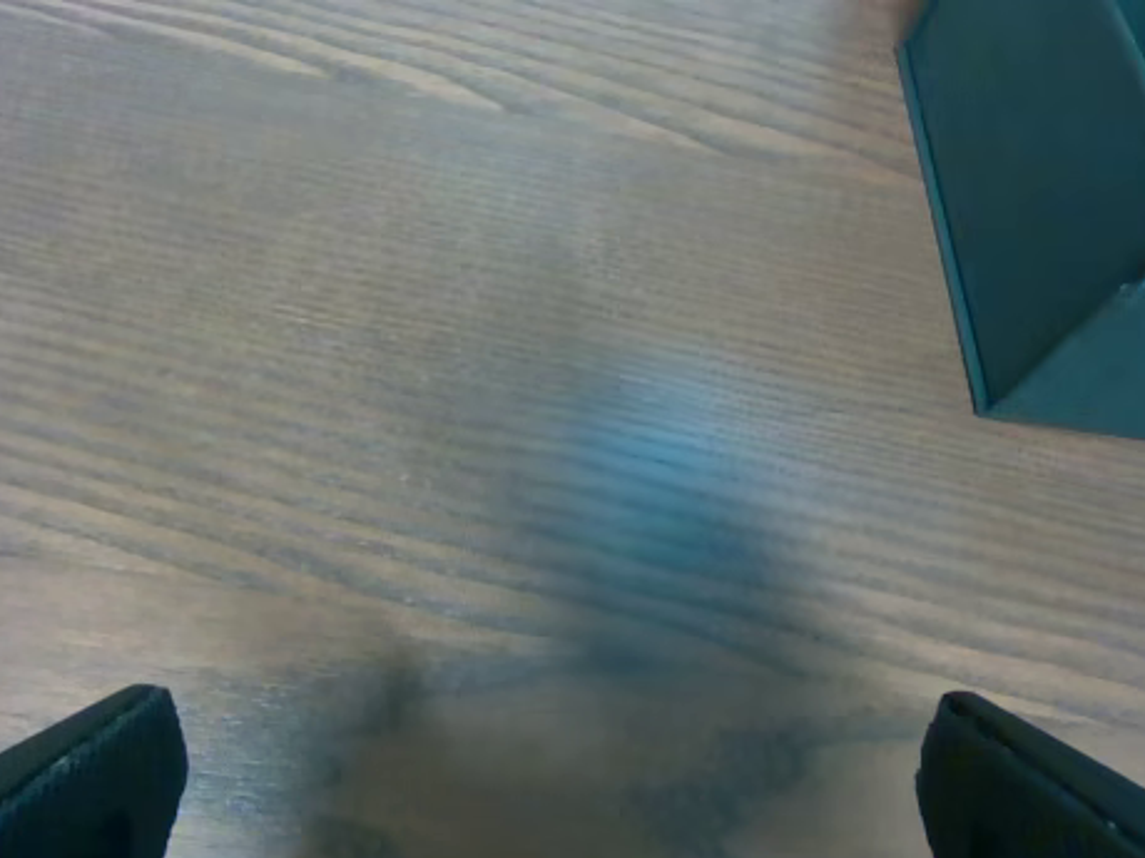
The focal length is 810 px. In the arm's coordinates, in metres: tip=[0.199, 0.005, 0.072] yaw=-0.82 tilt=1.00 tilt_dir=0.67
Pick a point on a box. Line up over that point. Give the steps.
Box: at (1123, 120)
Where the gripper would land: (486, 818)
Offset right in the image ~ 0.141 m
Offset up in the image ~ 0.149 m
Image right, in the arm's axes = (cos(yaw), sin(yaw)) = (cos(-0.82), sin(-0.82)) = (0.682, -0.731)
Image up, in the arm's axes = (-sin(yaw), cos(yaw)) = (0.731, 0.682)
Move = offset right * image right + offset up * image up = 0.141 * (0.682, -0.731) + 0.149 * (0.731, 0.682) = (0.205, -0.001) m
Target = tip + move = (0.199, 0.005) + (0.205, -0.001) = (0.404, 0.004) m
Length of the move = sqrt(0.205**2 + (-0.001)**2) = 0.205 m
Lined up before moving (within 0.02 m)? 0.205 >= 0.02, so no
